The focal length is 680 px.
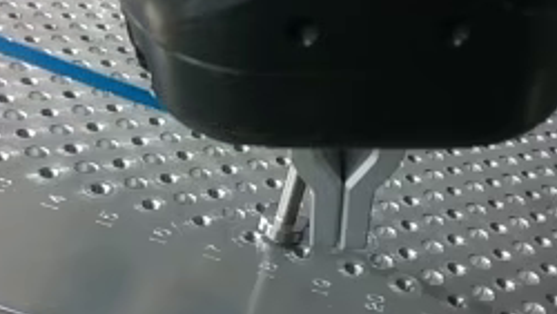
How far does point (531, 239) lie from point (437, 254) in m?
0.055

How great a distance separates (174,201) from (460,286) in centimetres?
11.4

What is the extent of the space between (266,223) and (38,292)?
3.39 inches

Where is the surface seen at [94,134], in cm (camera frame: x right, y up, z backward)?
(-7.7, 0.9, -28.7)

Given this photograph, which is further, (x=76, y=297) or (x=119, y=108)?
(x=119, y=108)

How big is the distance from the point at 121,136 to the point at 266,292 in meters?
0.104

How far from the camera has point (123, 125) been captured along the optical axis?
0.303 meters

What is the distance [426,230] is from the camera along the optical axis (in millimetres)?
283

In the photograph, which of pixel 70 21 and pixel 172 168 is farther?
pixel 70 21

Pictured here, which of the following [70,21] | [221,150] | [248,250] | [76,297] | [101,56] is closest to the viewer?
[76,297]

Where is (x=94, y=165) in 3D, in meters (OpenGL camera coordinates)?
(-0.072, -0.004, -0.269)

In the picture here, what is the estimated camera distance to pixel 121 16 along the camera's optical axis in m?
0.399

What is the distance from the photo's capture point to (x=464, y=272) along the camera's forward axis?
0.873 ft

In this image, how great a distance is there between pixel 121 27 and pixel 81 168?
140 mm

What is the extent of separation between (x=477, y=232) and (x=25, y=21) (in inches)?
9.96

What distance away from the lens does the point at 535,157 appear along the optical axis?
370mm

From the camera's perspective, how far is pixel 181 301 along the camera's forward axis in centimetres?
21.6

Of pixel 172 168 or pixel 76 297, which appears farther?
pixel 172 168

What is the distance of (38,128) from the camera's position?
282 millimetres

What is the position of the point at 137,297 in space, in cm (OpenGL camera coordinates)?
(-4.5, -4.4, -21.3)

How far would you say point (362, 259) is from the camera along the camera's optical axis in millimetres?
256

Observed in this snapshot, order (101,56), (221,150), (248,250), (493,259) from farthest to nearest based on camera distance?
(101,56) → (221,150) → (493,259) → (248,250)

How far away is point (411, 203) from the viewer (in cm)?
30.2
